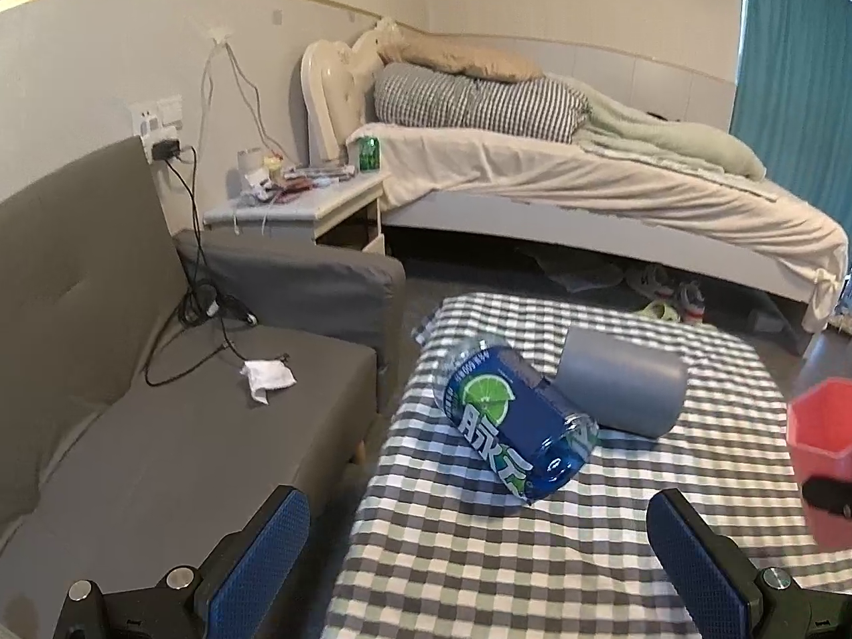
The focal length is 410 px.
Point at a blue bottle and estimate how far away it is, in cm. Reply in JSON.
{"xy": [514, 422], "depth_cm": 24.5}
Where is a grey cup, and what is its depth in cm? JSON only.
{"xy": [623, 382], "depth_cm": 29.1}
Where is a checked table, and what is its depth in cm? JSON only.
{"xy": [493, 617], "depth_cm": 20.3}
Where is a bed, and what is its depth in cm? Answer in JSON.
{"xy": [592, 197], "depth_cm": 124.0}
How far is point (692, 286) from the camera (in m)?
1.492
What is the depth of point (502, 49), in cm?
204.5
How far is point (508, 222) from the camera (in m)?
1.331
